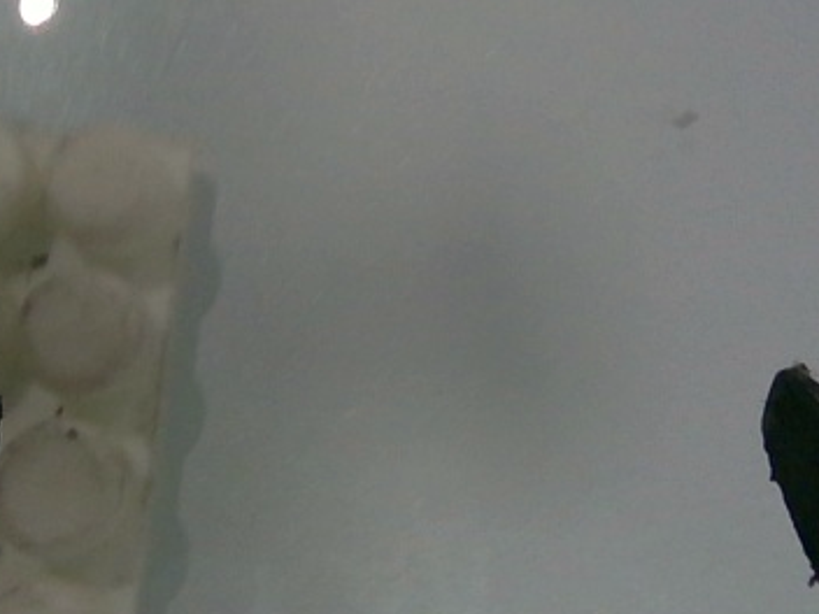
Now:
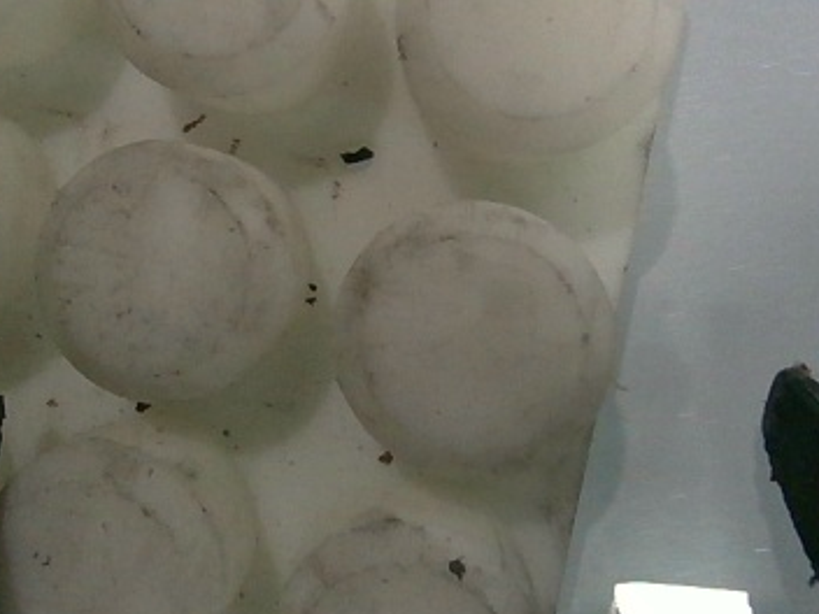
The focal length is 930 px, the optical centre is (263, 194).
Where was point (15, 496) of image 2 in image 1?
moved
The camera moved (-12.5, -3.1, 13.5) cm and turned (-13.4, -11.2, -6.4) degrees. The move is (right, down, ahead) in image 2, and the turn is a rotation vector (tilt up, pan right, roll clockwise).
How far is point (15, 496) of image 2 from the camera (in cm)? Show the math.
In image 1: it moved, so can't triangulate
Estimated depth ≈ 9.3 cm
